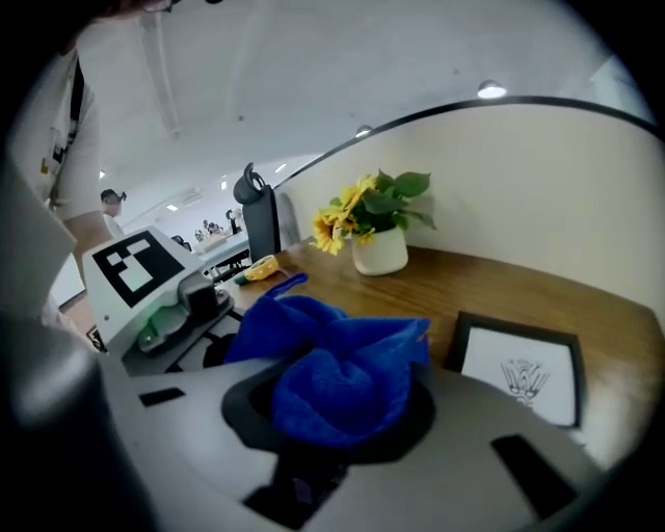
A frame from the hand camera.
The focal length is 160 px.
Pixel x=238, y=297 sits 36.3 cm from the camera.
The distance from the camera to pixel x=345, y=398 comes out to 6.4 cm.
In this image, the depth of pixel x=281, y=186 is roughly 71.4 cm.
Measured point to point, pixel x=281, y=349 and pixel x=303, y=268 are 31.9 cm apart.
The range from the camera to pixel x=281, y=349 is 9.1 cm.
In the comparison between pixel x=435, y=217 and pixel x=303, y=268, the closer to the camera is pixel x=435, y=217.
